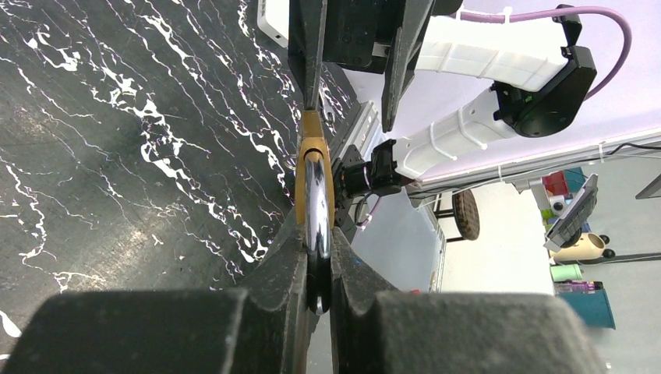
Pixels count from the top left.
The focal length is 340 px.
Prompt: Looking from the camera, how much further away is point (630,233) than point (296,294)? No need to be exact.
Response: by 241 cm

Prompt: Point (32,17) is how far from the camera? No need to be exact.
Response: Maybe 31 cm.

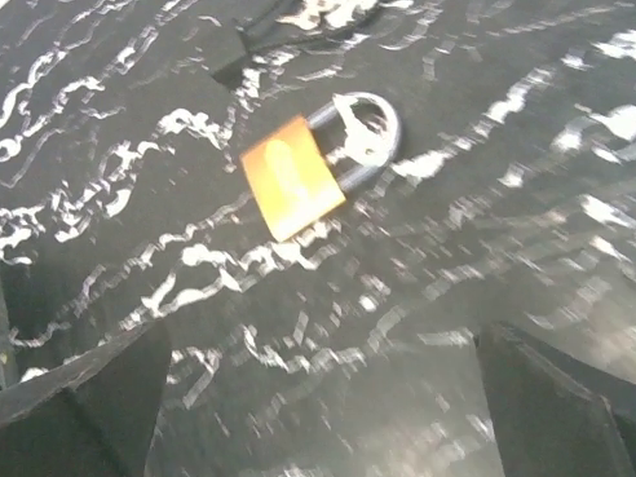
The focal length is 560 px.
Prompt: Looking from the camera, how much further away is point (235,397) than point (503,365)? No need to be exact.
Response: by 22 cm

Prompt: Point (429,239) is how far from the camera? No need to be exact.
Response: Maybe 31 cm.

